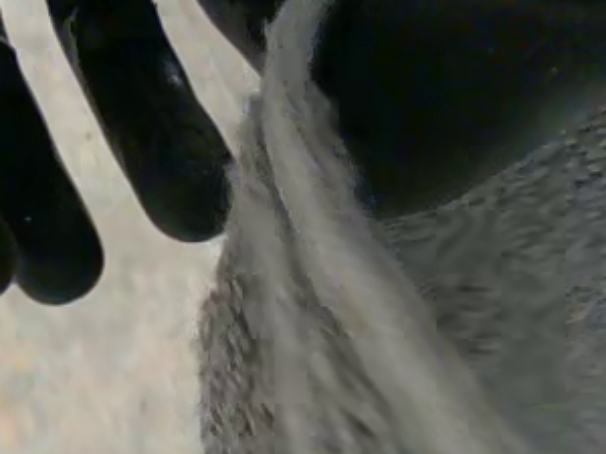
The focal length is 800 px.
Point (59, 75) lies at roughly 63.8 cm from the camera.
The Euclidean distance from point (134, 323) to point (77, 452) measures 11.5 cm.
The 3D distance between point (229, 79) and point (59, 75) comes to 14.1 cm.
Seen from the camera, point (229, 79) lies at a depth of 68.3 cm.
